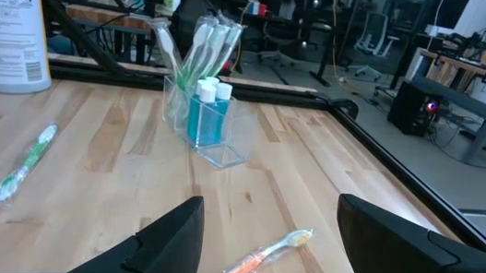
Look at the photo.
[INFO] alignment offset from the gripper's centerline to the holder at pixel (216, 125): left: 6.0 centimeters and down: 5.9 centimeters
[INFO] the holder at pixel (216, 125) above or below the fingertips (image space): above
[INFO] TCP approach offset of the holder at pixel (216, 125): 36.0 centimeters
